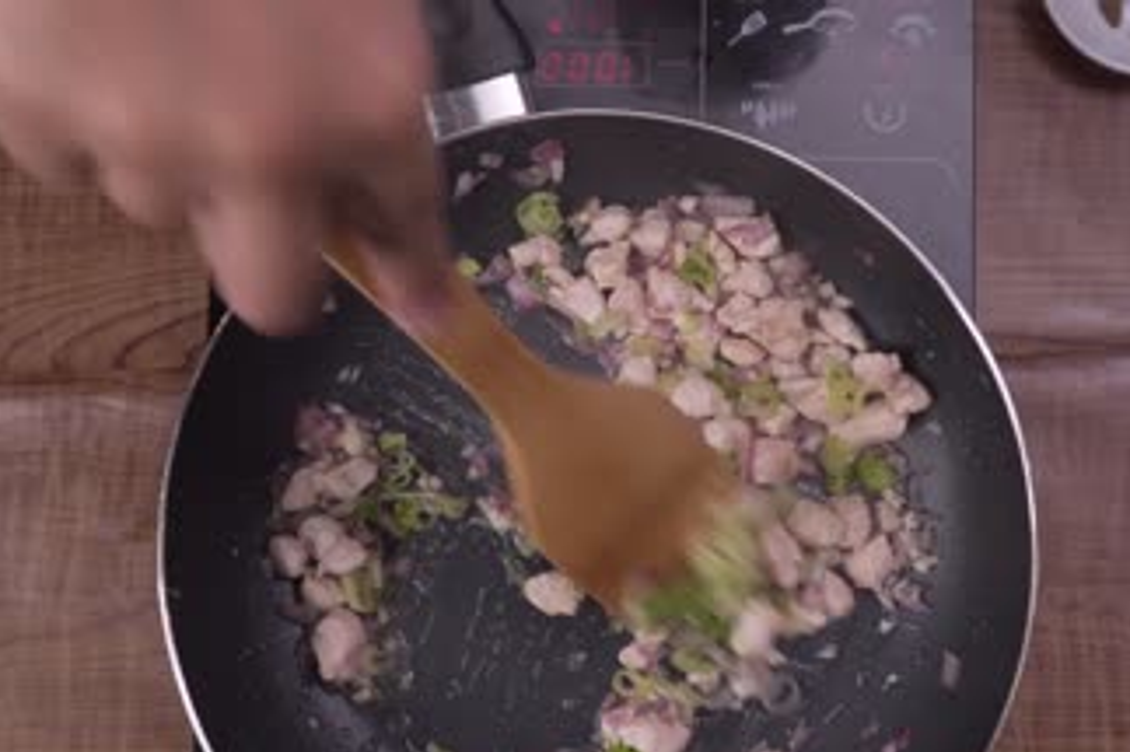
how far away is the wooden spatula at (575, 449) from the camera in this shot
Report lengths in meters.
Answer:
0.724 meters
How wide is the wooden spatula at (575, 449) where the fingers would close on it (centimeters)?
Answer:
5.2 centimeters
